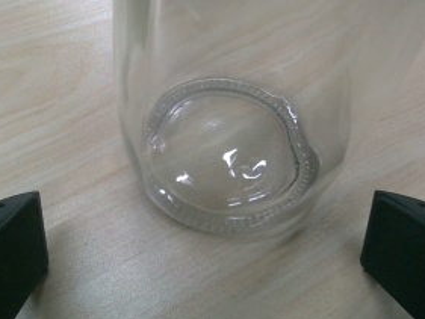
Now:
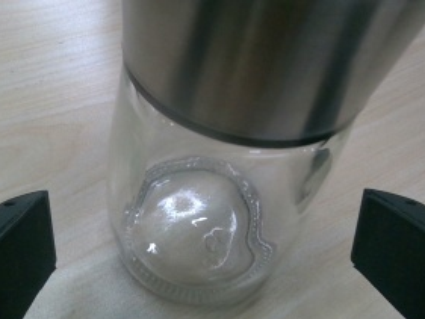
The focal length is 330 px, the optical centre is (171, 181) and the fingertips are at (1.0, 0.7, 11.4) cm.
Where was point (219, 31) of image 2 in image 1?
out of view
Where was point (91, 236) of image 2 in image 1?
[104, 162]
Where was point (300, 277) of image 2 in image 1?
[354, 206]
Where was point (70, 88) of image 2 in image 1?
[76, 4]
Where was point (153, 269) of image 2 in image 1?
[177, 197]
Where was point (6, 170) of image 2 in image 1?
[8, 93]
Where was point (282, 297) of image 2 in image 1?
[332, 228]
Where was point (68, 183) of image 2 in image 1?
[77, 106]
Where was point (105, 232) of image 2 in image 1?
[120, 157]
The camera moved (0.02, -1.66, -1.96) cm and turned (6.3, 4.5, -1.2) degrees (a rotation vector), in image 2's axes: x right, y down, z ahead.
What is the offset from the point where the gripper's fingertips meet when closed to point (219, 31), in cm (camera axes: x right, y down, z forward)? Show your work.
Match in image 1: out of view, so can't triangulate
Estimated depth ≈ 7.1 cm
Right of the camera = (x - centre x) · depth / focal length = (219 - 171) · 7.1 / 330 = 1.0 cm
Down from the camera = (y - centre y) · depth / focal length = (31 - 181) · 7.1 / 330 = -3.2 cm
From the fingertips = (right, down, depth) - fingertips = (1.0, -3.2, 7.1) - (1.0, 0.7, 11.4) = (0.0, -3.9, -4.3) cm
If I closed now, would that point be between the fingertips? no
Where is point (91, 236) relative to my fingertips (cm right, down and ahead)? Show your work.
Match in image 1: (104, 162)
Lens distortion: small
With the camera's turn undone = (104, 162) rotated by (-6.3, -4.5, 1.2) degrees = (77, 197)
Disparity in y = 197 - 236 = -39 px
Pixels from centre = 197 - 181 = 16 px
Depth = (focal length · move down - pixels from centre · move ahead) / disparity = (330 · (-1.66) - 16 · (-1.96)) / (-39) = (-547.8 - (-31.36)) / (-39) = -516.44 / (-39) = 13.2 cm
Right of the camera = (x - centre x) · depth / focal length = (91 - 171) · 13.2 / 330 = -3.2 cm
Down from the camera = (y - centre y) · depth / focal length = (236 - 181) · 13.2 / 330 = 2.2 cm
From the fingertips = (right, down, depth) - fingertips = (-3.2, 2.2, 13.2) - (1.0, 0.7, 11.4) = (-4.2, 1.5, 1.8) cm
If I closed now, would that point be between the fingertips? no
